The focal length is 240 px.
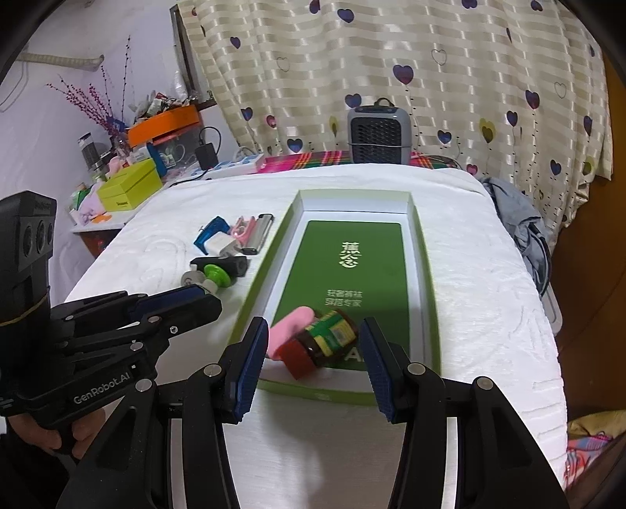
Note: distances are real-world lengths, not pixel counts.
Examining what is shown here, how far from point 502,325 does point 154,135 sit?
3.246 feet

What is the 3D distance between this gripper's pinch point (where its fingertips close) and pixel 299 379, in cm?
6.2

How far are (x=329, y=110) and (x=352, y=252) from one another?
21.79 inches

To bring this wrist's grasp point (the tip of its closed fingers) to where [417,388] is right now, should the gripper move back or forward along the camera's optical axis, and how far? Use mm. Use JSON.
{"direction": "back", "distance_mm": 65}

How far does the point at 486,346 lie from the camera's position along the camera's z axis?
0.152 m

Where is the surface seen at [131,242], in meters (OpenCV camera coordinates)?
(-0.356, -0.039, 0.377)

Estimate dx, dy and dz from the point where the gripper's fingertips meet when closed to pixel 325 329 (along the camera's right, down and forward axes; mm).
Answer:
(8, 10, 31)

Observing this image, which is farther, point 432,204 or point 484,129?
point 484,129

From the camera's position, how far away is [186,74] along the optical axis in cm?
62.7

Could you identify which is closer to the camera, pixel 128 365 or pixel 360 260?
pixel 128 365

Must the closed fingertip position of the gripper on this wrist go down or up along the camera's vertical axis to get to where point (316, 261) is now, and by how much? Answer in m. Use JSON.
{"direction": "up", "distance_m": 0.037}

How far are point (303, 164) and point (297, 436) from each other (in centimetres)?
51.8

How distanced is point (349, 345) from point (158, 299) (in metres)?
0.140

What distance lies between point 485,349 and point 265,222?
0.296m

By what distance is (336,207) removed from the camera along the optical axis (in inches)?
12.30

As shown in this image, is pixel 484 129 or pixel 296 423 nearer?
pixel 296 423

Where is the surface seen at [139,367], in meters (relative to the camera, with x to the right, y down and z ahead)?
(-0.077, 0.047, 0.079)

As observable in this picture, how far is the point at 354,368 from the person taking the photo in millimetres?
165

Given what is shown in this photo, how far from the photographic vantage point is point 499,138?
468mm

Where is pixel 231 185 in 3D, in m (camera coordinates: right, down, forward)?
(-0.162, -0.154, 0.446)

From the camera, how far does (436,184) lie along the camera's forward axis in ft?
1.090

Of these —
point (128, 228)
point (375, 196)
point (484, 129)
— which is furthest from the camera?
point (484, 129)

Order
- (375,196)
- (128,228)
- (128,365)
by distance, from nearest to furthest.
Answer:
(128,365) < (375,196) < (128,228)

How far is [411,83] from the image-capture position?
49.9cm

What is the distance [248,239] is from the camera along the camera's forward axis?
29.8cm

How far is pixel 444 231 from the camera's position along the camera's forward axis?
0.263 meters

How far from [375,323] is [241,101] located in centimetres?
76.7
